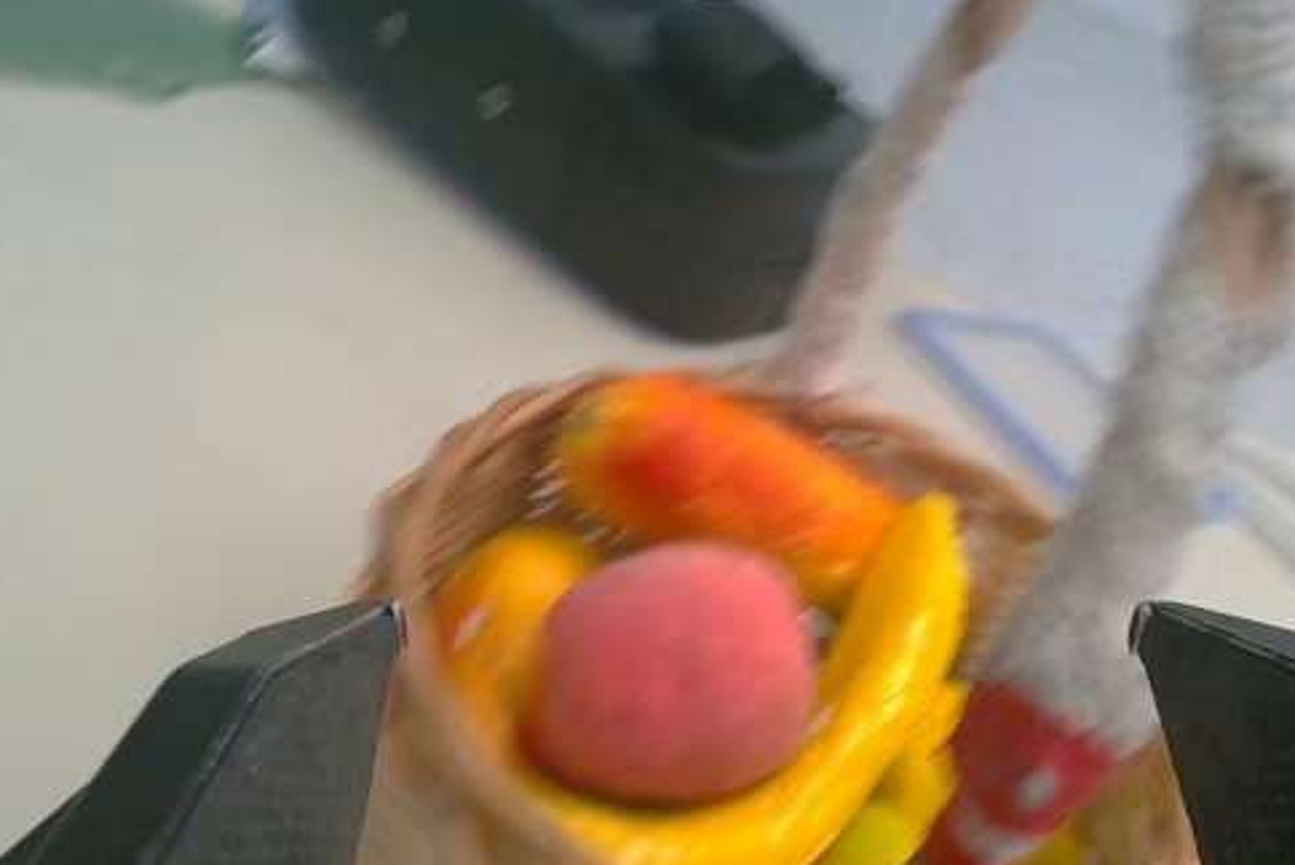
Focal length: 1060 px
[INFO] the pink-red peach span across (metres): 0.057
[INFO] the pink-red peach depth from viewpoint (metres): 0.207
